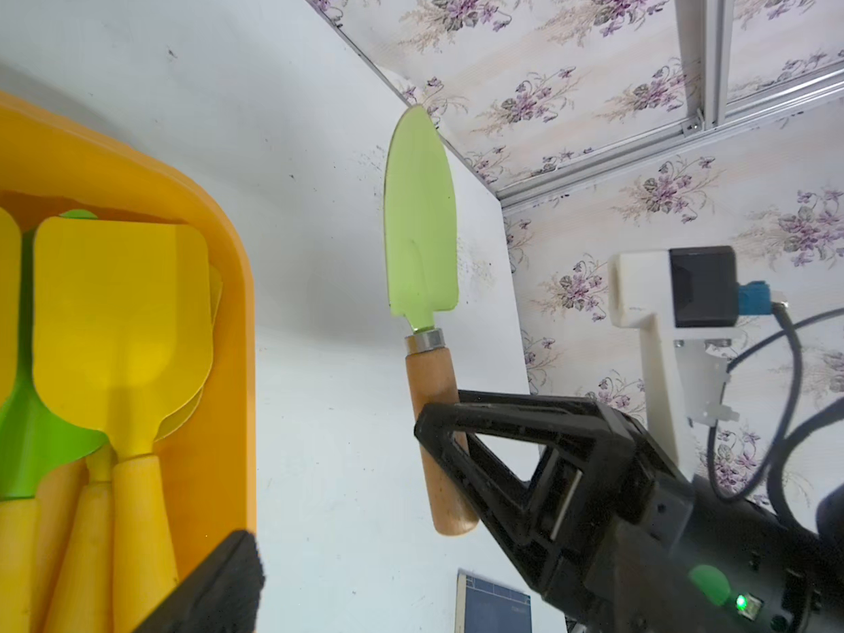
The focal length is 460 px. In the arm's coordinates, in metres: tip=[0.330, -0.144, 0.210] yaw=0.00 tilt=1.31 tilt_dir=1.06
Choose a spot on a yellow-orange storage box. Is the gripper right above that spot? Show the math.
Yellow-orange storage box: pixel (226, 229)
Where the gripper would land: (24, 566)
Error right in the image ≈ 0.012 m
Error up in the image ≈ 0.139 m
Image right, in the arm's axes = (cos(yaw), sin(yaw)) = (cos(0.00), sin(0.00)) = (1.000, 0.000)
Image up, in the arm's axes = (-sin(yaw), cos(yaw)) = (0.000, 1.000)
Move = error right × image right + error up × image up = 0.012 × (1.000, 0.000) + 0.139 × (0.000, 1.000) = (0.012, 0.139) m
Goal = tip + move = (0.330, -0.144) + (0.012, 0.139) = (0.342, -0.005) m
Length of the move = √(0.012² + 0.139²) = 0.140 m
Lined up (within 0.02 m)? 0.140 ≥ 0.02, so no
